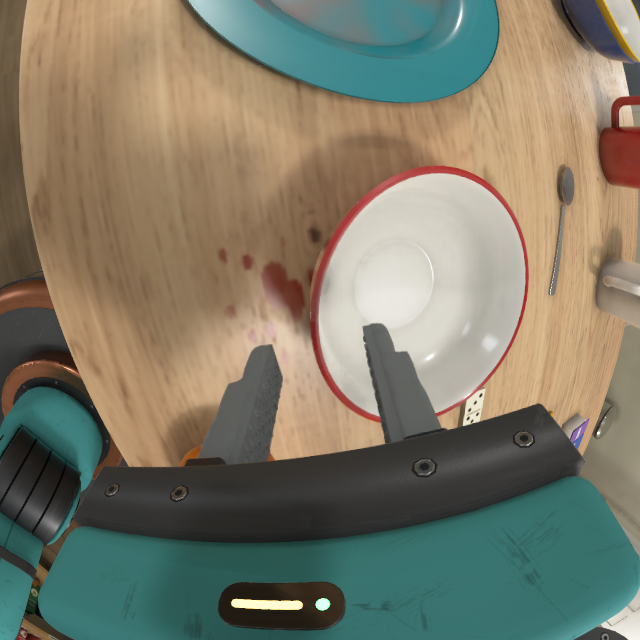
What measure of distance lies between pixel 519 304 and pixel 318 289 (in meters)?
0.14

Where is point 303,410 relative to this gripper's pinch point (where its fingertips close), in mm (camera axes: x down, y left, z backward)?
(51, 13, -81)

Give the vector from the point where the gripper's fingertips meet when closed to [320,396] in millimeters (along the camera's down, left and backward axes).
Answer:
(40, 0, -82)

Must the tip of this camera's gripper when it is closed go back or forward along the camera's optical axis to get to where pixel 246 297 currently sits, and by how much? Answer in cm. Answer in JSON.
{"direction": "forward", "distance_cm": 4.3}

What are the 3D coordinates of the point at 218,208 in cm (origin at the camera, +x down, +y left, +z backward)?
(-6.3, 5.8, -17.3)

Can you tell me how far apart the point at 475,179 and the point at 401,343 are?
121 millimetres

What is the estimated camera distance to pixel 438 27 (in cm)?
15.9

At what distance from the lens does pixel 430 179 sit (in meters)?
0.15

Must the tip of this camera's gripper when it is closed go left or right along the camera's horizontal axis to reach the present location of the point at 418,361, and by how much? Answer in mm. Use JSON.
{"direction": "right", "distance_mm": 69}

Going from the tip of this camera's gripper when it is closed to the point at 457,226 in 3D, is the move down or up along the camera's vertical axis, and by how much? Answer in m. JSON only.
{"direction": "up", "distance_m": 0.077}

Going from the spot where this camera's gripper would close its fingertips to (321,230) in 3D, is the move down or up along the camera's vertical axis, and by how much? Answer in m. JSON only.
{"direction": "up", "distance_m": 0.070}

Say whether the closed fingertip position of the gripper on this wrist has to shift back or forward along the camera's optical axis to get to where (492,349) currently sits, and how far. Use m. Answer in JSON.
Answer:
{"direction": "forward", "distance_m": 0.050}

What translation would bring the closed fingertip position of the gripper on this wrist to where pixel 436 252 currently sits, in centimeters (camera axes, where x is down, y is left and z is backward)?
(-6.2, -7.9, -6.0)

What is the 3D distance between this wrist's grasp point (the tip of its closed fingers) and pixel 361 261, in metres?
0.08

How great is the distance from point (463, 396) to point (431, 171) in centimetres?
14.0

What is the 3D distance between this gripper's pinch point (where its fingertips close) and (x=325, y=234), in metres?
0.08

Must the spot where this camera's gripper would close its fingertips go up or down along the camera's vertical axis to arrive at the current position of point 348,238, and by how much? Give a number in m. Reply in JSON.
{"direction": "up", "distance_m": 0.062}

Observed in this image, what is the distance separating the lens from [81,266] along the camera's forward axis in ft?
0.51

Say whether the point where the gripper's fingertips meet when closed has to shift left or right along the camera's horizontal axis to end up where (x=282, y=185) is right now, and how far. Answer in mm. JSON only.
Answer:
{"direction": "left", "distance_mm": 22}

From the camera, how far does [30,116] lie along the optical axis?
0.374 feet
